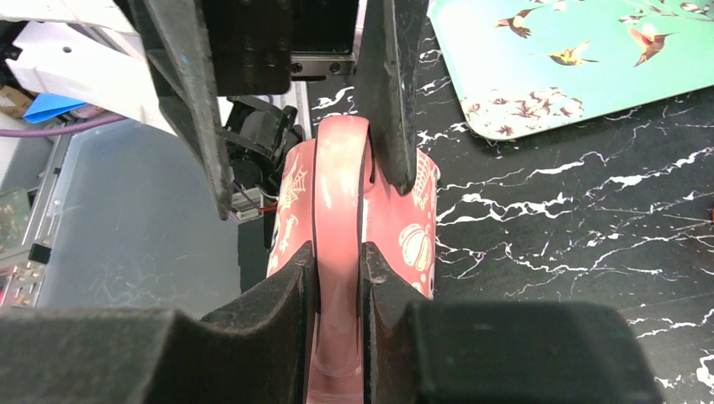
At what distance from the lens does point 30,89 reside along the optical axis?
0.36 meters

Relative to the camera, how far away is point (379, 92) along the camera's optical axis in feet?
0.49

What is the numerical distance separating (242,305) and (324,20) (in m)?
0.14

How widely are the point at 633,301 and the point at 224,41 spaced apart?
39.7 centimetres

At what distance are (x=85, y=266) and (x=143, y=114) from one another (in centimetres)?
35.6

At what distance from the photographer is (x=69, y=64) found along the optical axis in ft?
1.12

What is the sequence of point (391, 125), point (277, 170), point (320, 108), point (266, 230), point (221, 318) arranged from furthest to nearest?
1. point (320, 108)
2. point (266, 230)
3. point (277, 170)
4. point (391, 125)
5. point (221, 318)

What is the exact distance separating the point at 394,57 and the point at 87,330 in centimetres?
12.8

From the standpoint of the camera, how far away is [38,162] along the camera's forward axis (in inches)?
80.23

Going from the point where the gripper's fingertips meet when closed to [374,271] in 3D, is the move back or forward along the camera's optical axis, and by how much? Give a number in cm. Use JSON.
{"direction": "back", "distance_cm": 4.2}

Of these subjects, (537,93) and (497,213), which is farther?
(537,93)

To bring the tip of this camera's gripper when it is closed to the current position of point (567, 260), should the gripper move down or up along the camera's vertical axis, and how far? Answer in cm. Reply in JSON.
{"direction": "down", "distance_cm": 3.8}

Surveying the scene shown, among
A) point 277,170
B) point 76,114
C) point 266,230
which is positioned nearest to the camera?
point 277,170

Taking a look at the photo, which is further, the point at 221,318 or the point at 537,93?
the point at 537,93

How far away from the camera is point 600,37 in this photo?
0.47 m

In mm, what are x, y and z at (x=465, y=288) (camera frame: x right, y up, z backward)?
(115, -88, -389)

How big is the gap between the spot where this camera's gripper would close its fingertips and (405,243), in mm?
28

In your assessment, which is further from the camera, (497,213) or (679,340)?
(497,213)

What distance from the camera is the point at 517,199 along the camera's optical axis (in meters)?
0.41

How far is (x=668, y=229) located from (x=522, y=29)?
32.8 centimetres

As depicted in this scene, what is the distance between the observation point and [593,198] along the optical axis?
389 millimetres

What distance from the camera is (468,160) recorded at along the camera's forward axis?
456mm

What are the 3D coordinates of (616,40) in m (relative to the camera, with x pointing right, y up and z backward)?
(0.331, 0.211, -0.461)

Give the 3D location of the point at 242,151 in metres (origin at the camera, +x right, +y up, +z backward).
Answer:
(-0.128, 0.061, -0.405)

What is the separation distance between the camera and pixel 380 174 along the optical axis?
0.509 ft

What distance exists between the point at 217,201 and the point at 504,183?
379 mm

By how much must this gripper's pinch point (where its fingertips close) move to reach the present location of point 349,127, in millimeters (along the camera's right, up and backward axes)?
(5, 46, 16)
